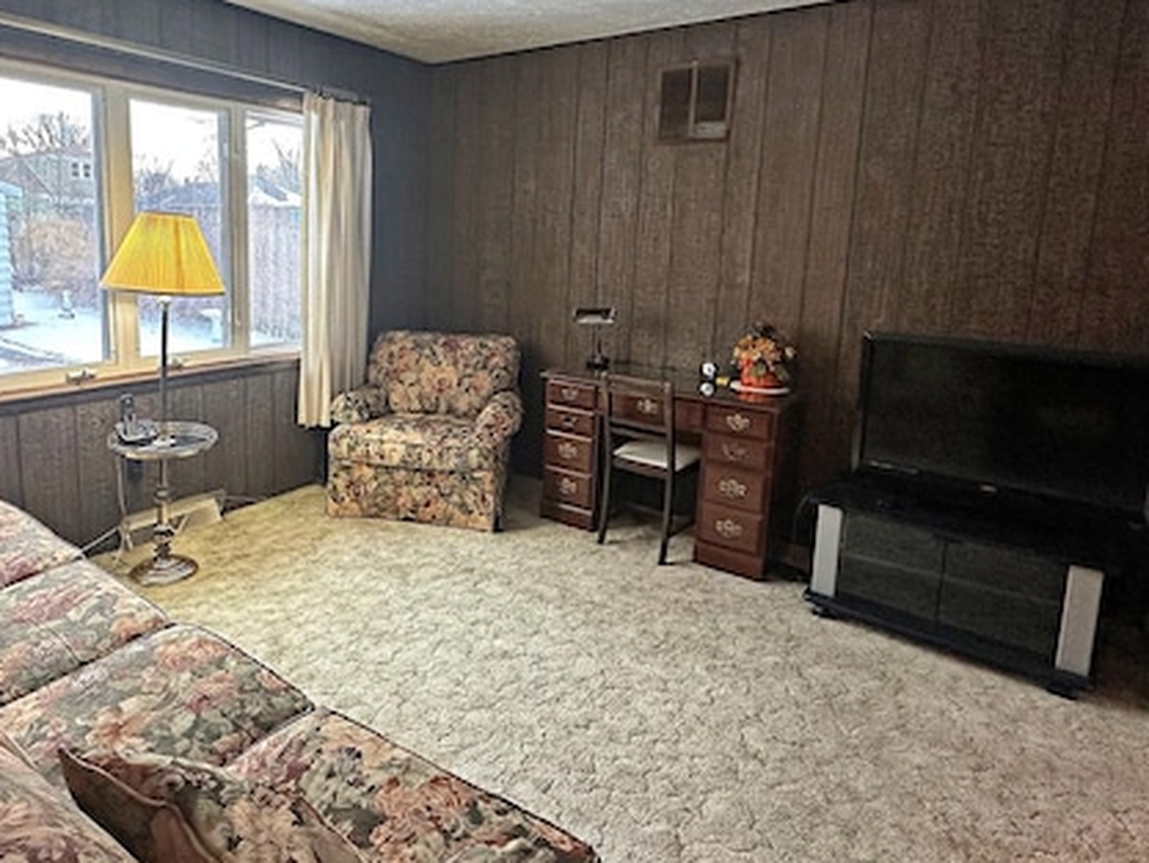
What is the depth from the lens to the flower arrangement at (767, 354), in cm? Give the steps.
Opposite edges: (764, 322), (764, 394)
Actual size across the view ≈ 32.7 cm
Apparent size = 394 - 322 = 72 px
Focal length ≈ 760 px
Distance = focal length × actual size / apparent size = 760 × 32.7 / 72 = 345.2 cm
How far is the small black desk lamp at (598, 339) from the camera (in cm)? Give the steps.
Opposite edges: (598, 307), (598, 374)
Actual size across the view ≈ 34.4 cm
Apparent size = 374 - 307 = 67 px
Distance = focal length × actual size / apparent size = 760 × 34.4 / 67 = 390.2 cm
